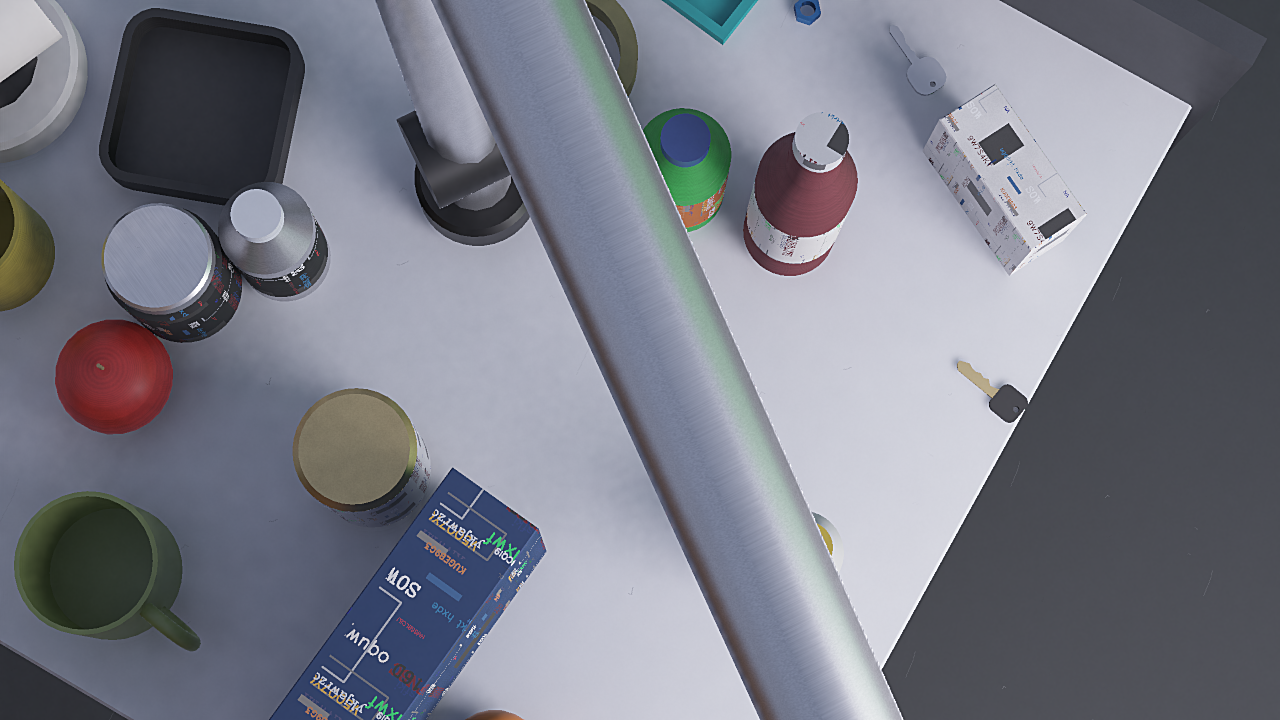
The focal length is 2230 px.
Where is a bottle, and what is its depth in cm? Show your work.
Location: (274, 241)
Opposite edges: (238, 269), (312, 214)
Apparent span = √((312 - 238)² + (269 - 214)²) = 92 px
Actual span ≈ 5.6 cm
Distance from the camera = focal length × actual span / apparent span = 2230 × 5.6 / 92 = 135.7 cm
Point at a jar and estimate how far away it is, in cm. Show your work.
Location: (171, 272)
Opposite edges: (130, 314), (213, 231)
Apparent span = √((213 - 130)² + (314 - 231)²) = 117 px
Actual span ≈ 7.0 cm
Distance from the camera = focal length × actual span / apparent span = 2230 × 7.0 / 117 = 133.4 cm
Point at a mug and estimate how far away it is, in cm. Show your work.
Location: (101, 569)
Opposite edges: (15, 553), (181, 576)
Apparent span = √((181 - 15)² + (576 - 553)²) = 168 px
Actual span ≈ 10.3 cm
Distance from the camera = focal length × actual span / apparent span = 2230 × 10.3 / 168 = 136.7 cm
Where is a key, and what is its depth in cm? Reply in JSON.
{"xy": [998, 396], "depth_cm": 143.6}
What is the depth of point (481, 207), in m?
1.42
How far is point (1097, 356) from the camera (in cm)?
210.7
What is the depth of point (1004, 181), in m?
1.38
